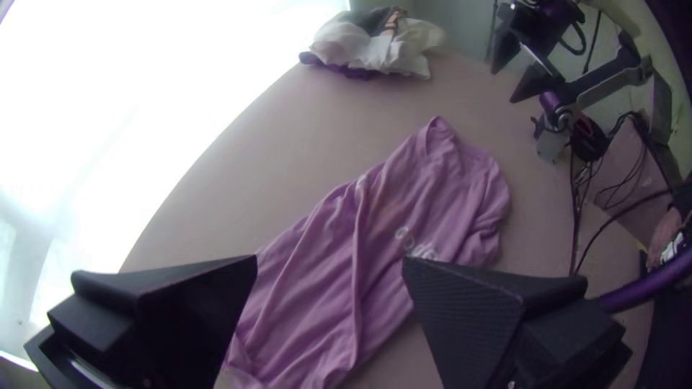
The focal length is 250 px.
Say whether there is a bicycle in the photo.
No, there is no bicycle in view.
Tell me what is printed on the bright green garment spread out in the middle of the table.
That garment is purple, not green; its white lettering is hard to read.
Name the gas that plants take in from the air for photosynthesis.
Carbon dioxide
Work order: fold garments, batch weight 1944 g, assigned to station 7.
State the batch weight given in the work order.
1944 g
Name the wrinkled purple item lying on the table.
A piece of clothing
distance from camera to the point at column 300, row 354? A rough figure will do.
around 27 cm
